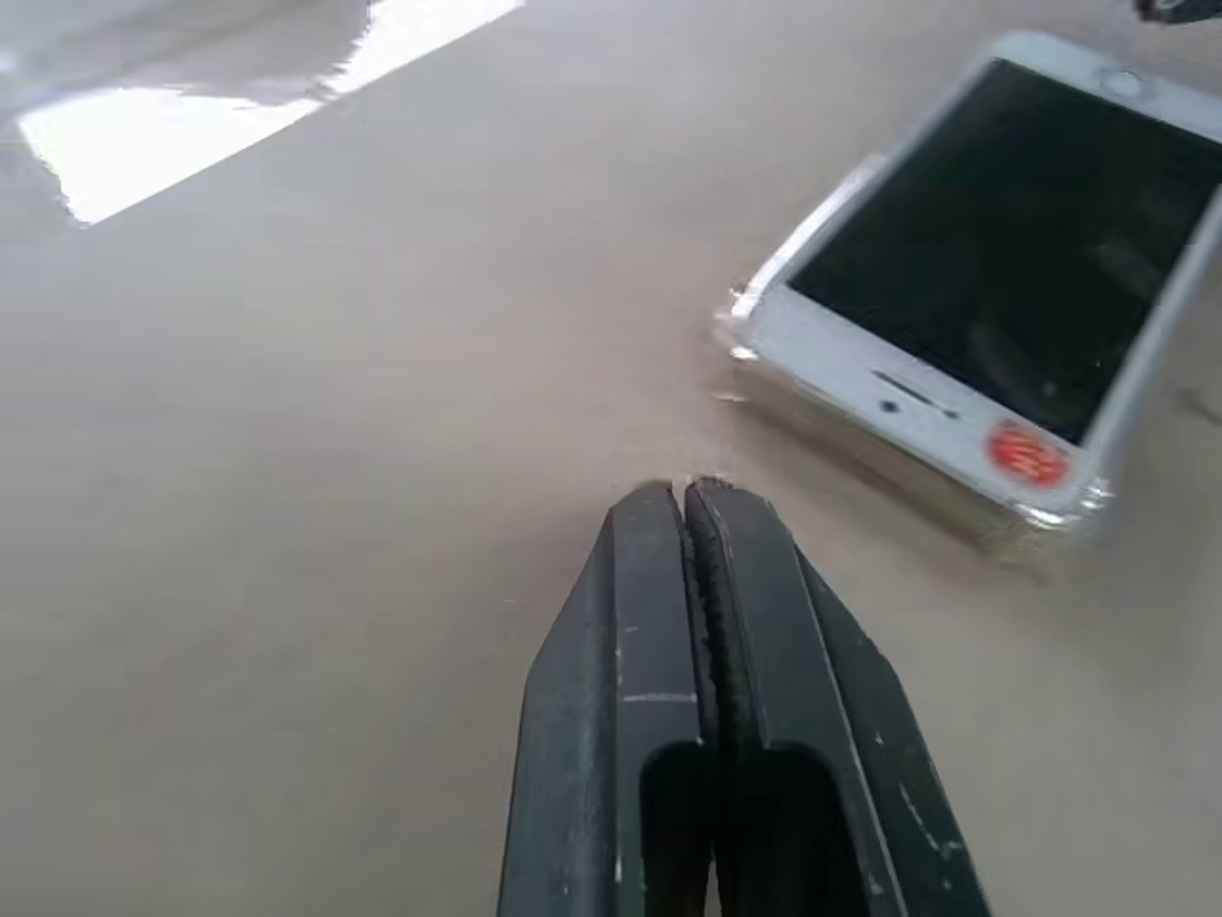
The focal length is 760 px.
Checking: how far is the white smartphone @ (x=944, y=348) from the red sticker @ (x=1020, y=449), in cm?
roughly 2.0 centimetres
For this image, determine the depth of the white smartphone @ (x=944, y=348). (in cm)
roughly 11.9 centimetres
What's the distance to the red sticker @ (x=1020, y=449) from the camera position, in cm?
roughly 11.0 centimetres
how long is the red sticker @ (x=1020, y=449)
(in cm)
roughly 1.1 centimetres
